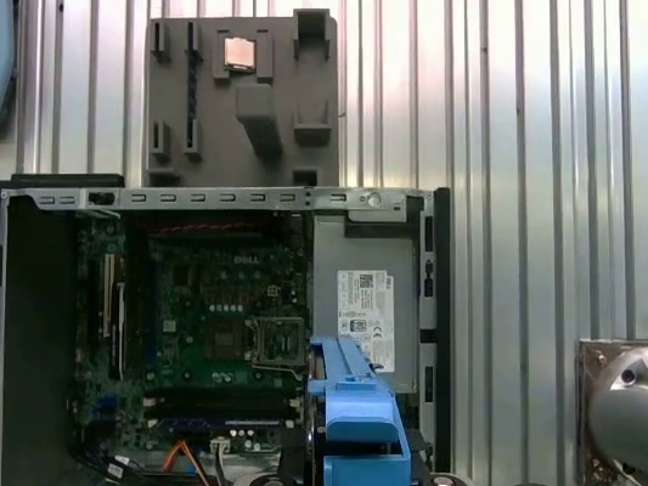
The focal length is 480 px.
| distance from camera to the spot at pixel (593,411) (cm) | 50.3 |
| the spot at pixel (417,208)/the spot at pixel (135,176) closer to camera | spot at pixel (417,208) |
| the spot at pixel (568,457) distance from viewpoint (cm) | 51.6 |
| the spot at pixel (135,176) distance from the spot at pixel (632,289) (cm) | 56.6 |
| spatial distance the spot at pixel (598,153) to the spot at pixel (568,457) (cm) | 33.9 |
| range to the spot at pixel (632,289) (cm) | 53.3 |
